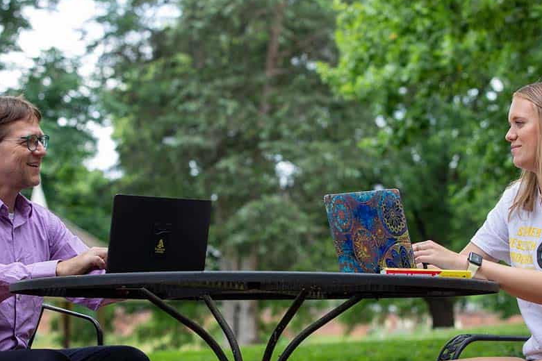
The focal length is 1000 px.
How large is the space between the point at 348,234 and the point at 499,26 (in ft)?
36.2

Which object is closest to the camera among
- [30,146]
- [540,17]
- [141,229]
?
[141,229]

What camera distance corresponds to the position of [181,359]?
1103 cm

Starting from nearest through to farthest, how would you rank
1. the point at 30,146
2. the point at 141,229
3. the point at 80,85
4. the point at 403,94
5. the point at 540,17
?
1. the point at 141,229
2. the point at 30,146
3. the point at 540,17
4. the point at 403,94
5. the point at 80,85

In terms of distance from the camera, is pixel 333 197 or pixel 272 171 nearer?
pixel 333 197

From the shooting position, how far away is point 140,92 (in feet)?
87.6

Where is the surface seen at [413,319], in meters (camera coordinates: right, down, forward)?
(4.64, 4.52, 32.52)

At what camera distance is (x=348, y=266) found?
3057 mm

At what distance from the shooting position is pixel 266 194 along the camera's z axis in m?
25.8

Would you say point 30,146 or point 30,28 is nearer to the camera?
point 30,146

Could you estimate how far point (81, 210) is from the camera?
27936mm

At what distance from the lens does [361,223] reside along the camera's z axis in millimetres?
3037

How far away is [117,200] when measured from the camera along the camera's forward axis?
280 centimetres

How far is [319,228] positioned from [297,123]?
8.93 feet

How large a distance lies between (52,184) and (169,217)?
77.9 ft

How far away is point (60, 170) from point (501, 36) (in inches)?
534

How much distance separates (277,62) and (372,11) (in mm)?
9489

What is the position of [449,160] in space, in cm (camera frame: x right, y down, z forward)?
(495, -55, 2773)

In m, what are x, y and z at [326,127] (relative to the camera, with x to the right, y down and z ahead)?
(1.47, -1.40, 26.33)

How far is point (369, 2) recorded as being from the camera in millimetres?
19353

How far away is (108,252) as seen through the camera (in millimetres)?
2794

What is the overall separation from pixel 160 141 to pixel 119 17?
3.48 m

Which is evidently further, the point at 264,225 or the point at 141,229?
the point at 264,225
